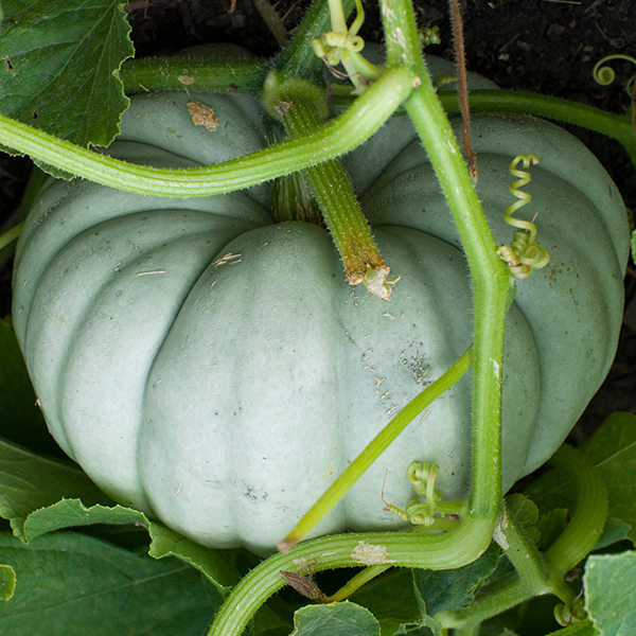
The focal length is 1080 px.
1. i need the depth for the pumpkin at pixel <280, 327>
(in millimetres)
563 millimetres
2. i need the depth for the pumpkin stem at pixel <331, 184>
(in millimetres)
598 millimetres
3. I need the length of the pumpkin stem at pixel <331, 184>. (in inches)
5.5 inches
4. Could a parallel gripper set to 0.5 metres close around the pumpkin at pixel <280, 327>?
yes
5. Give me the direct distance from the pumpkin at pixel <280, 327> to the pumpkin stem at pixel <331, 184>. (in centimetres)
9.0 centimetres
